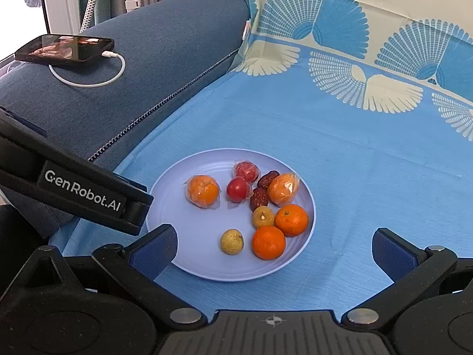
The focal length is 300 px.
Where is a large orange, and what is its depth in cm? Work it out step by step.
Position in the image: (269, 243)
Endpoints: (251, 243), (285, 243)
Apparent size = 285 - 251 = 34 px
Real size ≈ 3.5 cm
Distance from the camera = focal length * real size / apparent size = 300 * 3.5 / 34 = 30.9 cm
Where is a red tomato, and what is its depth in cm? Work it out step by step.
Position in the image: (247, 170)
Endpoints: (234, 165), (258, 176)
Apparent size = sqrt((258 - 234)^2 + (176 - 165)^2) = 26 px
Real size ≈ 3.3 cm
Distance from the camera = focal length * real size / apparent size = 300 * 3.3 / 26 = 38.1 cm
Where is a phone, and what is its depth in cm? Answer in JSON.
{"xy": [57, 50], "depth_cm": 30.9}
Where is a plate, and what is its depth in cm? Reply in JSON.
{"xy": [200, 228], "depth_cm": 32.9}
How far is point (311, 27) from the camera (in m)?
0.638
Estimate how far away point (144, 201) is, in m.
0.112
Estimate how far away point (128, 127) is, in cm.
39.5
